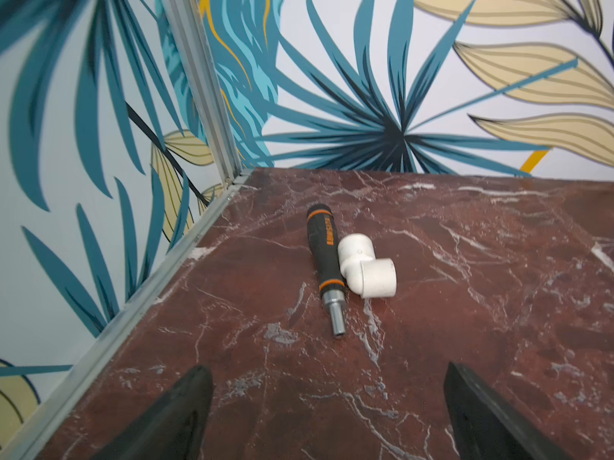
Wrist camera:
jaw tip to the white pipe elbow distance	14.8cm
